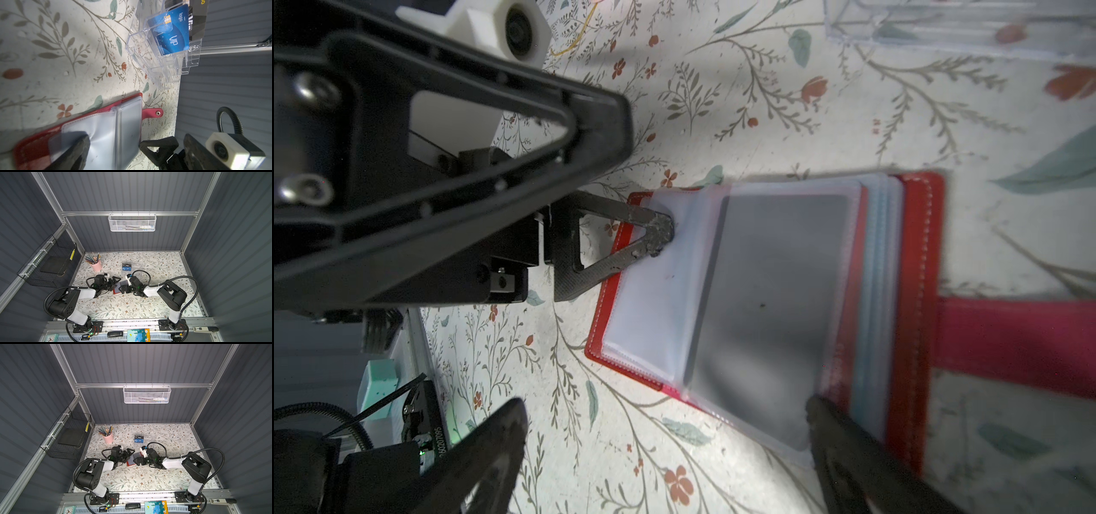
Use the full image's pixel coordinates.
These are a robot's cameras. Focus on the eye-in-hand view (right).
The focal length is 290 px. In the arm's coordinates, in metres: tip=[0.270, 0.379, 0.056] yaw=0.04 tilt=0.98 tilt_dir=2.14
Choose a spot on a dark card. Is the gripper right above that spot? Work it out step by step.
Dark card: pixel (777, 288)
Where the gripper would land: (723, 404)
Error right in the picture ≈ 0.028 m
Error up in the picture ≈ 0.043 m
Picture right, in the arm's axes = (cos(yaw), sin(yaw)) = (cos(0.04), sin(0.04)) = (0.999, 0.040)
Picture up, in the arm's axes = (-sin(yaw), cos(yaw)) = (-0.040, 0.999)
Move = error right * picture right + error up * picture up = 0.028 * (0.999, 0.040) + 0.043 * (-0.040, 0.999) = (0.026, 0.044) m
New position = tip + move = (0.270, 0.379) + (0.026, 0.044) = (0.296, 0.423) m
Length of the move = sqrt(0.026^2 + 0.044^2) = 0.051 m
Lined up (within 0.02 m)? 0.051 >= 0.02, so no
